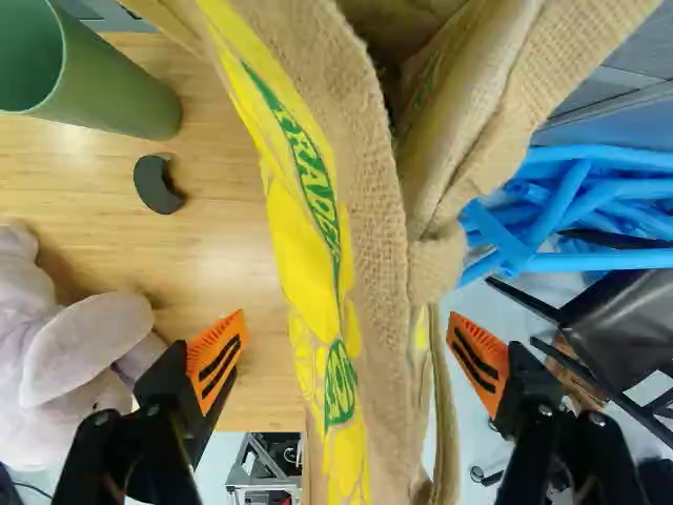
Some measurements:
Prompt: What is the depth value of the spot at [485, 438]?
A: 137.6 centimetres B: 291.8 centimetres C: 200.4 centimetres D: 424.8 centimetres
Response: A

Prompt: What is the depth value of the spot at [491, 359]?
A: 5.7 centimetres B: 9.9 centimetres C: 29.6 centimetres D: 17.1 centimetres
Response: B

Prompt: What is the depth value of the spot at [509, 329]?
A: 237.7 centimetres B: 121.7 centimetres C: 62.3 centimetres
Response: B

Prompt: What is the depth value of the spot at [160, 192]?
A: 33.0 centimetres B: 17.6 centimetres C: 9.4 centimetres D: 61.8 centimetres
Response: A

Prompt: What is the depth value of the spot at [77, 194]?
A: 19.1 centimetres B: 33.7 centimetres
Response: B

